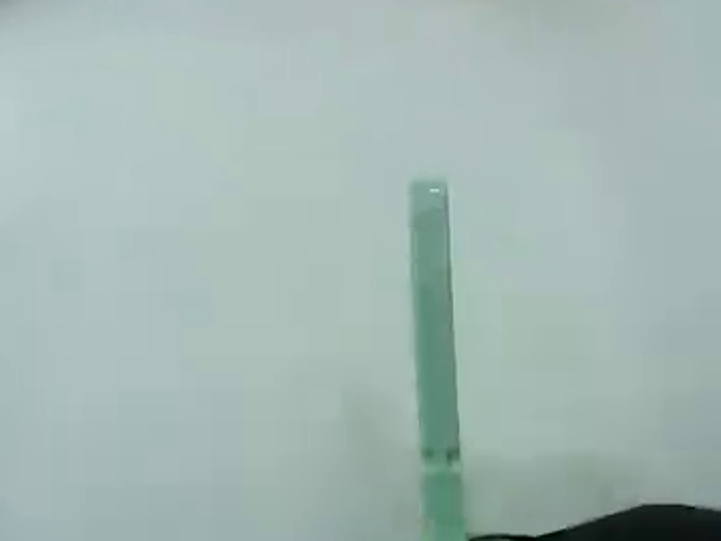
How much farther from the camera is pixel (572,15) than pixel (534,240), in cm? about 10.8 cm
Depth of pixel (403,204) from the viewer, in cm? about 66.3 cm
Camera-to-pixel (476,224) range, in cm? about 67.0 cm
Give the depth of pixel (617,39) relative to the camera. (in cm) about 65.0 cm
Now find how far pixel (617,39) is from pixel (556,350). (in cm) about 64.5 cm
